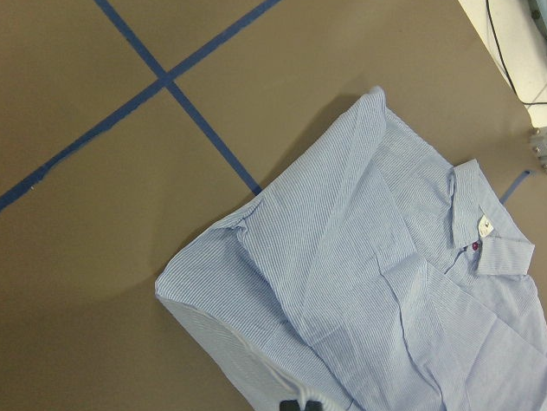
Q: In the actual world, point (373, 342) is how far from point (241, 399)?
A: roughly 6.5 inches
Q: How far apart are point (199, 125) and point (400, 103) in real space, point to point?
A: roughly 10.3 inches
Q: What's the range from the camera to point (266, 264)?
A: roughly 16.7 inches
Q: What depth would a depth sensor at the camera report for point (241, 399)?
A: roughly 16.1 inches
